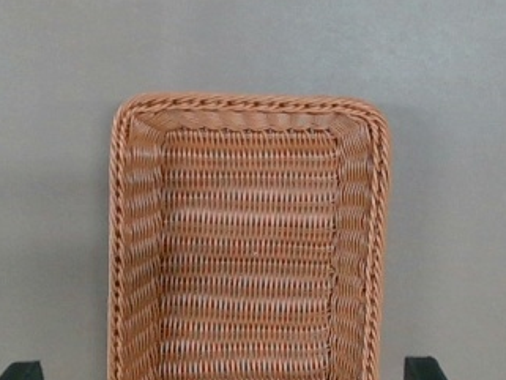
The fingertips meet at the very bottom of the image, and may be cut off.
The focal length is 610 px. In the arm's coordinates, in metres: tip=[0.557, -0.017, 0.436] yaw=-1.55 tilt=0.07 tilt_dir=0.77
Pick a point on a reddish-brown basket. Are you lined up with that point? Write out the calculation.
Reddish-brown basket: pixel (248, 279)
Going straight down, the gripper lands at: (271, 180)
Offset right in the picture ≈ -0.024 m
Offset up in the picture ≈ -0.098 m
Picture right, in the arm's axes = (cos(yaw), sin(yaw)) = (cos(-1.55), sin(-1.55)) = (0.021, -1.000)
Picture up, in the arm's axes = (-sin(yaw), cos(yaw)) = (1.000, 0.021)
Move = offset right * picture right + offset up * picture up = -0.024 * (0.021, -1.000) + (-0.098) * (1.000, 0.021) = (-0.099, 0.022) m
Goal = tip + move = (0.557, -0.017) + (-0.099, 0.022) = (0.458, 0.005) m
Length of the move = sqrt((-0.099)^2 + 0.022^2) = 0.101 m
Lined up (within 0.02 m)? 0.101 >= 0.02, so no
